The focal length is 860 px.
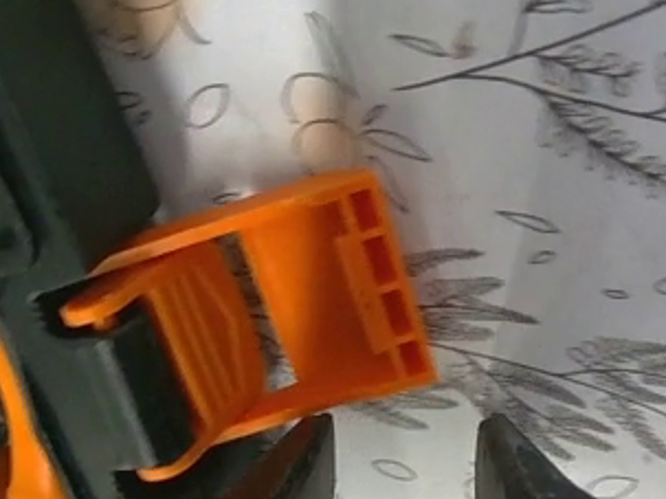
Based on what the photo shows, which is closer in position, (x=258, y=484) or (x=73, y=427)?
(x=258, y=484)

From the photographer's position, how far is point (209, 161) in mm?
146

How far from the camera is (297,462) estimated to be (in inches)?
4.50

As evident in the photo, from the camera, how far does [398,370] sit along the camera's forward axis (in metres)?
0.13

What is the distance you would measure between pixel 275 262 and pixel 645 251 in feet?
0.19

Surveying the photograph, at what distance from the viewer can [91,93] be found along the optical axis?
0.14 m

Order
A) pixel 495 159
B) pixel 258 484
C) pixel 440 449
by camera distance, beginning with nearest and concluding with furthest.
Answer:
1. pixel 258 484
2. pixel 495 159
3. pixel 440 449

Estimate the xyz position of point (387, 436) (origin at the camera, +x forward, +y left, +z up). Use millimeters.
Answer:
(155, -10, -34)

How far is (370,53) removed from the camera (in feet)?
0.42

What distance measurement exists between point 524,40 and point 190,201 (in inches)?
2.46

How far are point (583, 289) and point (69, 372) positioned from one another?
0.256 ft

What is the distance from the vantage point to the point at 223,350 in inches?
5.52

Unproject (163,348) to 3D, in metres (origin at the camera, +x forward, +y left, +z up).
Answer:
(0.130, 0.025, -0.015)

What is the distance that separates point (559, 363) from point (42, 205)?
82 millimetres

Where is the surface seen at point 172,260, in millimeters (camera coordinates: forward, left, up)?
(133, 24, -2)

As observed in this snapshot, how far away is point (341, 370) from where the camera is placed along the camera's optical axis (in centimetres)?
14.0

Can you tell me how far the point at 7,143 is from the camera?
0.395 feet

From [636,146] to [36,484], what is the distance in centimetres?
10.9

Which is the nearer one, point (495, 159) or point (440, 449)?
point (495, 159)

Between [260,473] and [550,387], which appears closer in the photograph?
[260,473]

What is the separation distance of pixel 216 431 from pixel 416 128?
0.06 m

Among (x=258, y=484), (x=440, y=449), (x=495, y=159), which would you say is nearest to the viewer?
(x=258, y=484)

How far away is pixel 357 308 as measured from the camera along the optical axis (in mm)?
136
